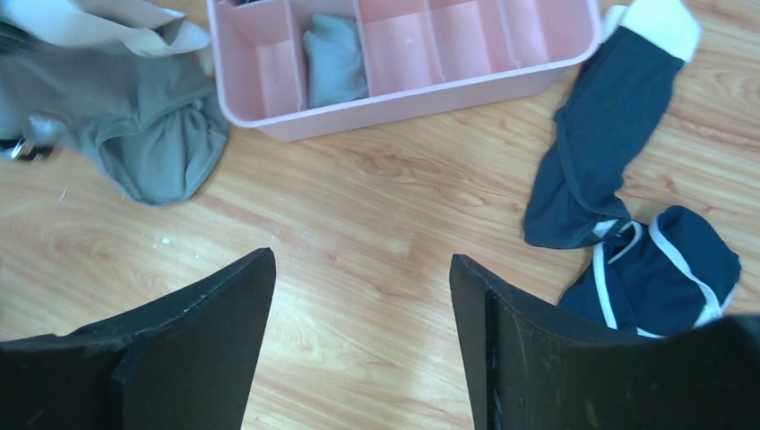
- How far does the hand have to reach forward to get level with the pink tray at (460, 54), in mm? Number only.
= 284
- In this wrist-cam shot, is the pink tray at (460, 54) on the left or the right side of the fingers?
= right
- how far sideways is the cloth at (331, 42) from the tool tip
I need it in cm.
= left: 3.7
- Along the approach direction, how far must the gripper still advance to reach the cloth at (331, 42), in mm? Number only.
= 265
